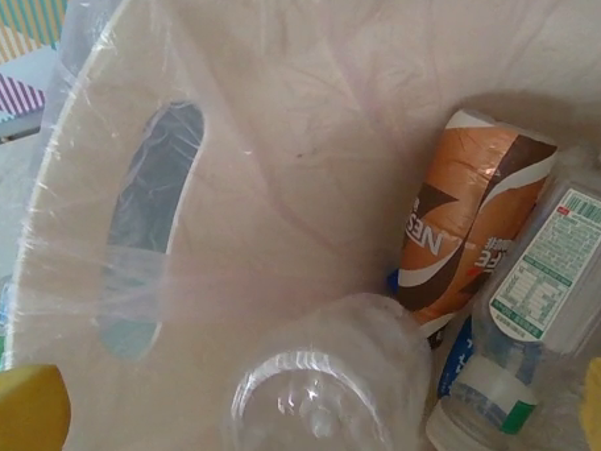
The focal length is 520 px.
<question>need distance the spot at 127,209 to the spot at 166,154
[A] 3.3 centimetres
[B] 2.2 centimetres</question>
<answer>B</answer>
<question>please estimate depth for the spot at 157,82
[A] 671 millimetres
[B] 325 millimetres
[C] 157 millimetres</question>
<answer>C</answer>
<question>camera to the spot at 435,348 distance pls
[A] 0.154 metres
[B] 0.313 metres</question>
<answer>B</answer>
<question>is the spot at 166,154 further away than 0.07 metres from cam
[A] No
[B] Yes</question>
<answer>B</answer>
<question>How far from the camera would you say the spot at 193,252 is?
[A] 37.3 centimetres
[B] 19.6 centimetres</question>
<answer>B</answer>
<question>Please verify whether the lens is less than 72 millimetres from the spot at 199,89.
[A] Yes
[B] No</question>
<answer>B</answer>
